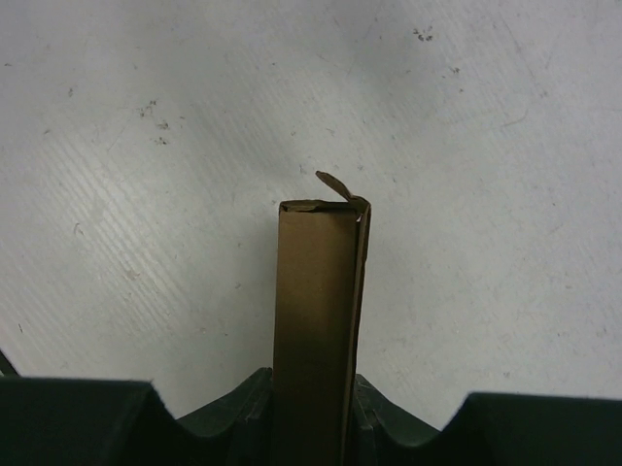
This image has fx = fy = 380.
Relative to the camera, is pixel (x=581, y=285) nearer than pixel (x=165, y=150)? no
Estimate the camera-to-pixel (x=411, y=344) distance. 20.4 cm
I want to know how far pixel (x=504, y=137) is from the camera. 21.4 cm
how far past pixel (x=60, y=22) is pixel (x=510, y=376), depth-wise 3.8 cm
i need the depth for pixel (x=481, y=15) 21.2 cm
